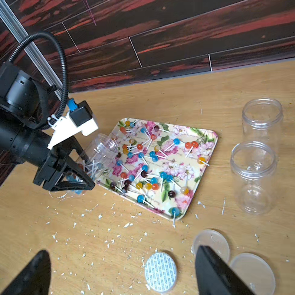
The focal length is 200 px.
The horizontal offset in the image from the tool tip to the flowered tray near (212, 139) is 0.203 m right.
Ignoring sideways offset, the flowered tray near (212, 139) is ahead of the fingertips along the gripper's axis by 0.348 m.
